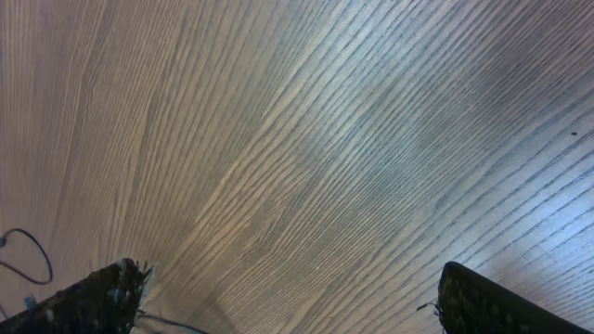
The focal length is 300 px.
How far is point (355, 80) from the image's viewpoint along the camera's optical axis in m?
0.246

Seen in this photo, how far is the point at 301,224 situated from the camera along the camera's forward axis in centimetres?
31.4

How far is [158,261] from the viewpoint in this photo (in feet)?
1.428

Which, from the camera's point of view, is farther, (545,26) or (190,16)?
(190,16)

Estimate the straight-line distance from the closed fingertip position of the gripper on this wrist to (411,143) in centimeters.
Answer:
18.6

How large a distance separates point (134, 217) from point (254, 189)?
215mm

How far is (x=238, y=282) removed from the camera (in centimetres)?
38.2

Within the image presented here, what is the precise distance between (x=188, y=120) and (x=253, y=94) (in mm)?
89

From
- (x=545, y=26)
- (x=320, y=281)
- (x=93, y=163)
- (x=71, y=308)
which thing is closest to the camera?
(x=71, y=308)

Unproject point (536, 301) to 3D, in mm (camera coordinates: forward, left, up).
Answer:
(246, -200, -112)

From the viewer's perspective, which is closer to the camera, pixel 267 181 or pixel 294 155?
pixel 294 155

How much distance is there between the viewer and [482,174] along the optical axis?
23.2cm

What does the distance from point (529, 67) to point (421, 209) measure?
5.06 inches

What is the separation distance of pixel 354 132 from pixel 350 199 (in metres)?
0.065

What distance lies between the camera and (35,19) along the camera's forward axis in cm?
37.1

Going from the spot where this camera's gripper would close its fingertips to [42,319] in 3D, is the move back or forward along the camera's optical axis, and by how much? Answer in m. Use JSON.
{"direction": "back", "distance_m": 0.037}

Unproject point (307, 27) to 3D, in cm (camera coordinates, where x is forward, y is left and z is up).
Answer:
(24.7, -1.1, 11.4)

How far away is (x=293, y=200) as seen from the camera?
0.308 m

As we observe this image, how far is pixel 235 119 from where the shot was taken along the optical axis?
0.997 ft

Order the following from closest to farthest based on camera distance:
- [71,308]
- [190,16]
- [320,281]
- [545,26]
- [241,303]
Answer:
[71,308]
[545,26]
[190,16]
[320,281]
[241,303]

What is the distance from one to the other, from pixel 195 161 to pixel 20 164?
37.7 centimetres

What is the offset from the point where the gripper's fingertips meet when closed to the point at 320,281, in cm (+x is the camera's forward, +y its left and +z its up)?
(23.4, -2.9, -9.2)

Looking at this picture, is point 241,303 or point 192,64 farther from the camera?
point 241,303

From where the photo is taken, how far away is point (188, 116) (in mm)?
327

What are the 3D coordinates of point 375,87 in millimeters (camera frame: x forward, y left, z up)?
(242, -65, 63)

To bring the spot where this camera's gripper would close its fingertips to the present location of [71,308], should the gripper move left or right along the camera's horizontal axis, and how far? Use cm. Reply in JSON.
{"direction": "left", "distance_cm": 4.8}

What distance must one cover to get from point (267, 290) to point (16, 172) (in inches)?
19.24
